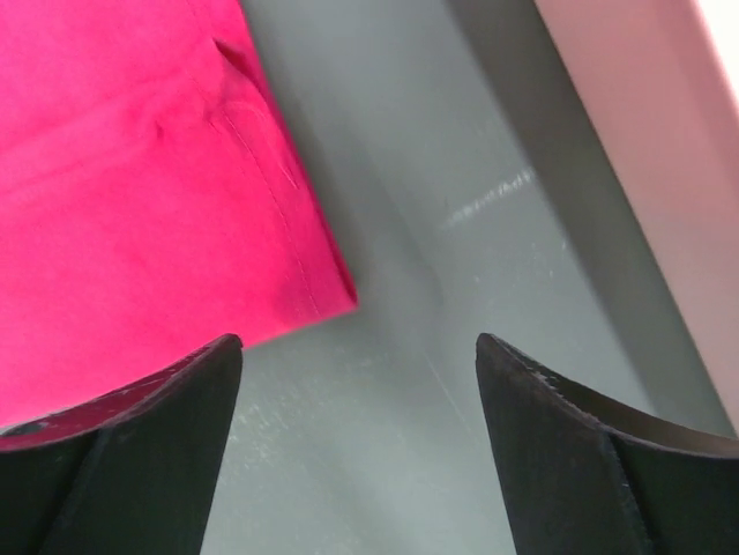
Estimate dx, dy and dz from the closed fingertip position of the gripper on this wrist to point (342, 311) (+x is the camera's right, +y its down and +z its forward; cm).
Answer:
(-0.7, -0.8, 2.8)

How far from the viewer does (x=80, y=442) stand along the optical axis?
6.5 centimetres

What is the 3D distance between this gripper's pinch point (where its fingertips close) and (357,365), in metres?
0.040

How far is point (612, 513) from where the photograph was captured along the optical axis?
0.069 metres

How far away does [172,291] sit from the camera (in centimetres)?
17.8

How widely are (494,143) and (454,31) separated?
0.134 ft

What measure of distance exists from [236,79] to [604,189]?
0.136m

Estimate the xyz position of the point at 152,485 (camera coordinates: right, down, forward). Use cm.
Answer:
(-4.2, 4.0, 8.7)

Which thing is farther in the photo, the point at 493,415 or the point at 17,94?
the point at 17,94

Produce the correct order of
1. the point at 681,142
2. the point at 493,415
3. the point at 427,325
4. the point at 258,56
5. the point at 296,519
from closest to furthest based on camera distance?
the point at 681,142 → the point at 493,415 → the point at 258,56 → the point at 427,325 → the point at 296,519

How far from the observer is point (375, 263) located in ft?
0.576

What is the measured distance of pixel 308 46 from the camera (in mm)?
159

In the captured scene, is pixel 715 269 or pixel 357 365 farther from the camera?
pixel 357 365

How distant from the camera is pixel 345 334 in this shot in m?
0.183

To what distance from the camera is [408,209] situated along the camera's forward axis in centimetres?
17.0

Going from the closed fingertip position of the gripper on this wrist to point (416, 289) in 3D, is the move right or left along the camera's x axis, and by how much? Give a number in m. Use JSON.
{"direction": "right", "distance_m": 0.022}

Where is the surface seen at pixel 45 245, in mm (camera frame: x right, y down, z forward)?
(-127, -14, 175)

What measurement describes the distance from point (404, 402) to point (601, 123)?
0.127 meters

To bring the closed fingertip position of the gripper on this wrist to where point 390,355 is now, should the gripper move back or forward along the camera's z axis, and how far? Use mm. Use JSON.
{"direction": "forward", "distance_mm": 35}

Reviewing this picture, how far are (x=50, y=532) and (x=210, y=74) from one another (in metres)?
0.136

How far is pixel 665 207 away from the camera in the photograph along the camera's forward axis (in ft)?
0.452

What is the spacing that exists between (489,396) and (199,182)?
4.97 inches

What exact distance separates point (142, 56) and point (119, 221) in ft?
0.198

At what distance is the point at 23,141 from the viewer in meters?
0.167

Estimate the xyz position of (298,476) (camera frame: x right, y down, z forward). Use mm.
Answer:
(-31, 86, 199)

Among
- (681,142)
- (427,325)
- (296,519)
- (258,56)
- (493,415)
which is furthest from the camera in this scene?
(296,519)

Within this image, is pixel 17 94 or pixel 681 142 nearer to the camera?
pixel 681 142
